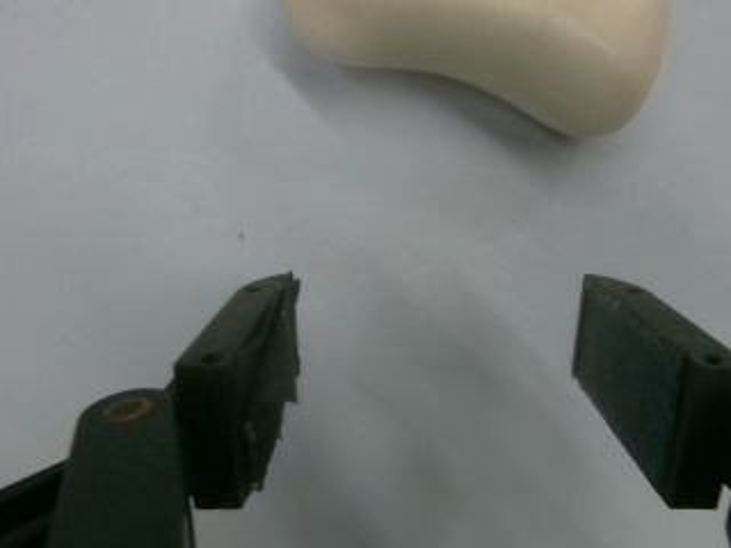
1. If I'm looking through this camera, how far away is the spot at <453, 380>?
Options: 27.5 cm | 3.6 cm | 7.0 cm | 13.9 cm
13.9 cm
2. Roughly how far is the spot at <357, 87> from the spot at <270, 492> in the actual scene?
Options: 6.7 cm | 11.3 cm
11.3 cm
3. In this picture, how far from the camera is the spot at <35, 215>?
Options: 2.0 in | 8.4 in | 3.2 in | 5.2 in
5.2 in
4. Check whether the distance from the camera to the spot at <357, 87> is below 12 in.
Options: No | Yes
Yes
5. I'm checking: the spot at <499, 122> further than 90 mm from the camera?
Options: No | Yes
Yes
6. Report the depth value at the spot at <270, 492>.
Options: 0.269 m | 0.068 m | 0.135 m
0.135 m
